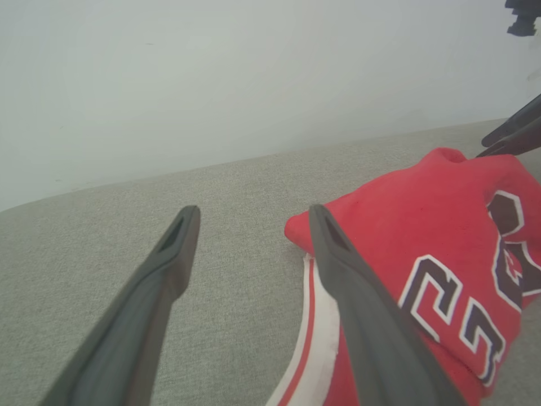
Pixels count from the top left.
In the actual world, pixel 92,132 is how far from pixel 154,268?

It's about 57 cm.

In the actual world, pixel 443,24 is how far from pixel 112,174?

It's about 74 cm.

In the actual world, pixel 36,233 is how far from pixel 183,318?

It's about 24 cm.

